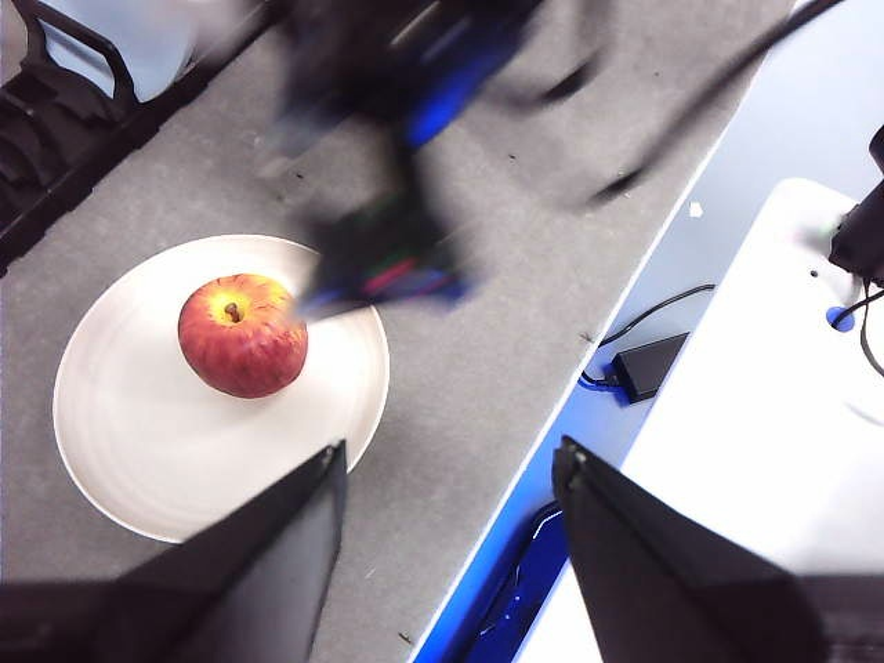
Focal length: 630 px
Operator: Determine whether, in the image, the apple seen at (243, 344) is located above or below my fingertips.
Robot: Above
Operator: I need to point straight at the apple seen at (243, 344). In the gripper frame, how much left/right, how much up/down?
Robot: Left by 11.1 cm, down by 5.2 cm
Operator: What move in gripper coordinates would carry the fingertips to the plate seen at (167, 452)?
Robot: Left by 17.6 cm, down by 13.4 cm, forward by 22.4 cm
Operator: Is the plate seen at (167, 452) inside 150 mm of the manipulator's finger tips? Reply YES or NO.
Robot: NO
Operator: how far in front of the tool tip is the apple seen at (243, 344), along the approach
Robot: 19.7 cm
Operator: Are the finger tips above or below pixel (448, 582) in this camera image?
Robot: Above
